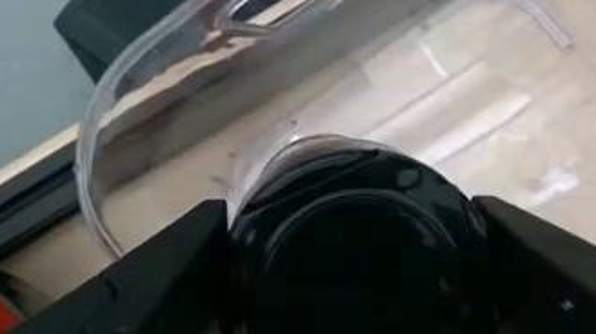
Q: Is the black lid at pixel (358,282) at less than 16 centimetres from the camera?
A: Yes
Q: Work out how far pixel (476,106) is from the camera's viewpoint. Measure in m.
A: Roughly 0.22 metres
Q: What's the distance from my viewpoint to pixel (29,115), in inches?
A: Roughly 43 inches
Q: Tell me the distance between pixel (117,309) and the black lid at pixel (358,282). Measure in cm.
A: Roughly 4 centimetres
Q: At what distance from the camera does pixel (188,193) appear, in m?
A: Roughly 0.22 metres
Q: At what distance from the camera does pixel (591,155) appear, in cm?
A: Roughly 21 centimetres
